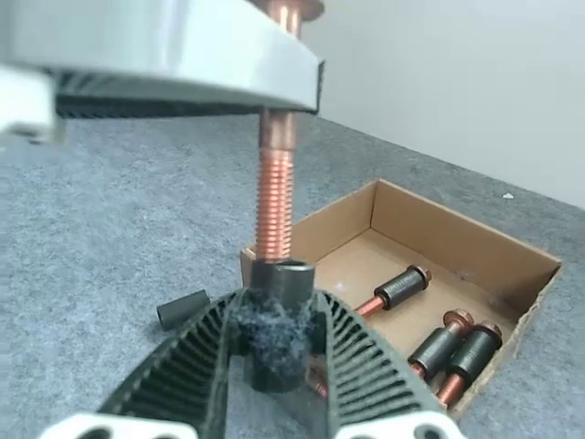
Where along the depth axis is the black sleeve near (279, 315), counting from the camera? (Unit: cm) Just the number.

10.5

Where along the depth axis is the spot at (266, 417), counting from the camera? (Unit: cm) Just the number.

23.2

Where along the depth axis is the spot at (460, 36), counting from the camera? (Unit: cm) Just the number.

43.9

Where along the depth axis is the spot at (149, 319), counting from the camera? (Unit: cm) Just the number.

28.8

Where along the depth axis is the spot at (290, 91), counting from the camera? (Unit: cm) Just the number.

8.6

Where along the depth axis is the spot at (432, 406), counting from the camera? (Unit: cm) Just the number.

8.0

